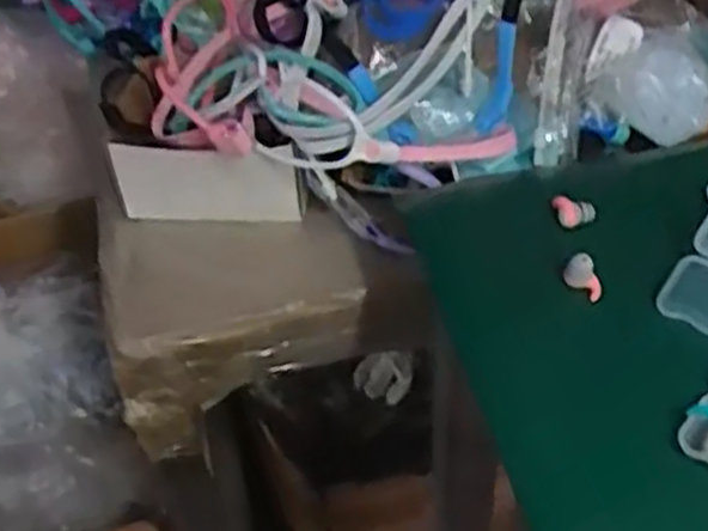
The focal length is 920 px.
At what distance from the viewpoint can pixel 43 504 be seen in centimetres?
88.5

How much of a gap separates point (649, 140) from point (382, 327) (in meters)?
0.212

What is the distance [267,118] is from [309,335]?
146mm

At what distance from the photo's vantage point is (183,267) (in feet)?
2.202

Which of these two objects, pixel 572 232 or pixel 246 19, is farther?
pixel 246 19

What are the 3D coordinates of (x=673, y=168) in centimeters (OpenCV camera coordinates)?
(18.8, -5.7, 54.5)

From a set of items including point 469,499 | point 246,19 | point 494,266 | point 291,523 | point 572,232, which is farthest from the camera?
point 291,523

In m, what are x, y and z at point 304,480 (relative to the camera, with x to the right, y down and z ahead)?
(-0.052, 0.225, 0.964)

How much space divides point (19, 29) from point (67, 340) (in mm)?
556

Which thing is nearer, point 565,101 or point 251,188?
point 565,101

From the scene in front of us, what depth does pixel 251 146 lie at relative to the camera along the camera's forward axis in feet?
1.933

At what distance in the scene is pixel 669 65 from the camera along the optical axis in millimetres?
605

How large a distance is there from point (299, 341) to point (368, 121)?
15.4 cm

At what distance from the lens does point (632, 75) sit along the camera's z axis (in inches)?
23.63

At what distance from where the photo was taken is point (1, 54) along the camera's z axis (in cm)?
136.6

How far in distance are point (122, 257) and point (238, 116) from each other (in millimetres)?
168

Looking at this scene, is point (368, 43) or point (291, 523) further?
point (291, 523)

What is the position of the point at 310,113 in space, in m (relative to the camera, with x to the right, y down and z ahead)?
(-0.028, -0.099, 0.599)

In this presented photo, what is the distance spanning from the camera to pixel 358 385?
923 millimetres

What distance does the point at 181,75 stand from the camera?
654 mm

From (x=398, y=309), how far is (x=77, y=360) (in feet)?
1.817

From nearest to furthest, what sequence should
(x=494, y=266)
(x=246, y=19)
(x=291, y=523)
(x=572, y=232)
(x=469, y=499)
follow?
(x=572, y=232) < (x=494, y=266) < (x=246, y=19) < (x=469, y=499) < (x=291, y=523)

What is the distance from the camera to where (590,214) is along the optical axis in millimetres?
505
